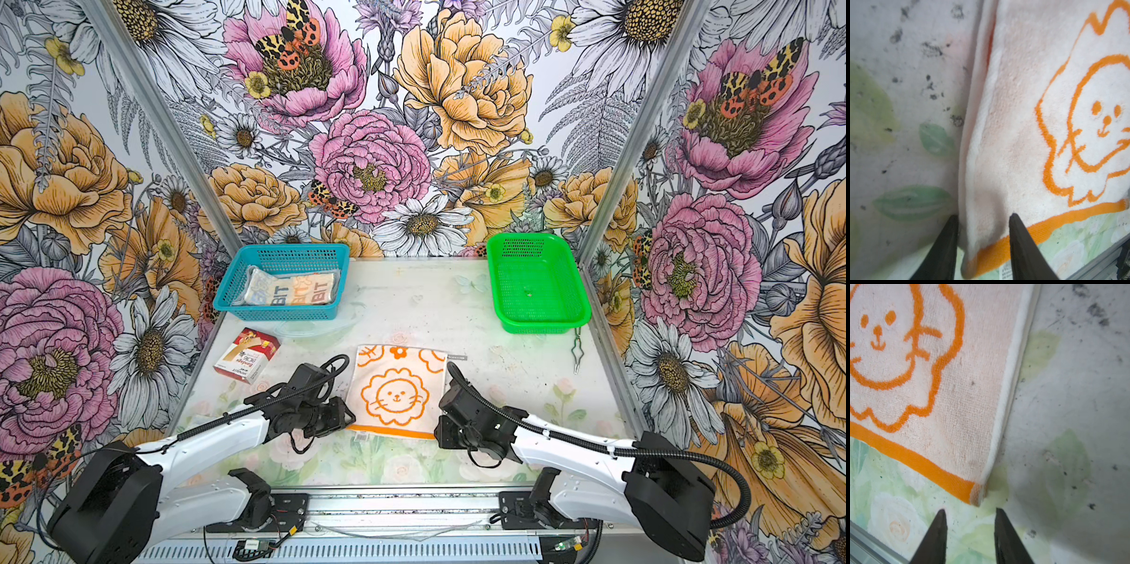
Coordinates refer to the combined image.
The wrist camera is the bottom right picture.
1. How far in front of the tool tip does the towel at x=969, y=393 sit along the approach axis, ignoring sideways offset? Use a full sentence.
The towel at x=969, y=393 lies ahead of the gripper tips, along the gripper axis, by 0.047 metres.
